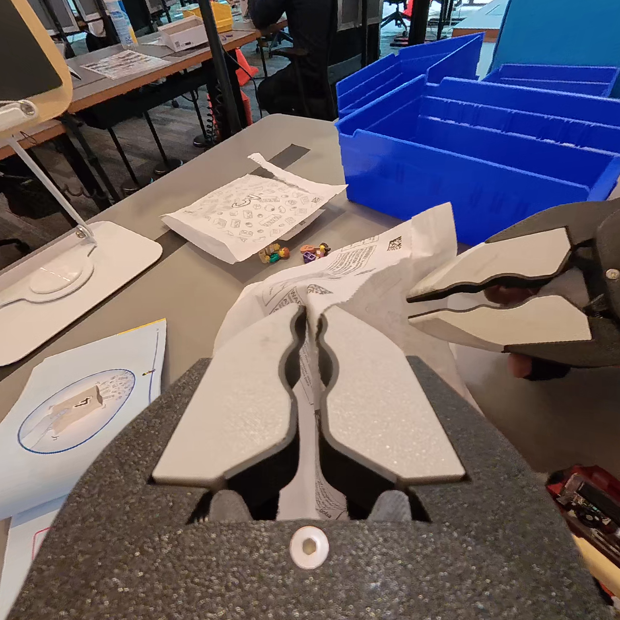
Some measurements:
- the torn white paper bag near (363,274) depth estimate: 17.2 centimetres.
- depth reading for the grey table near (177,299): 37.9 centimetres.
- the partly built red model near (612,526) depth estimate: 16.4 centimetres.
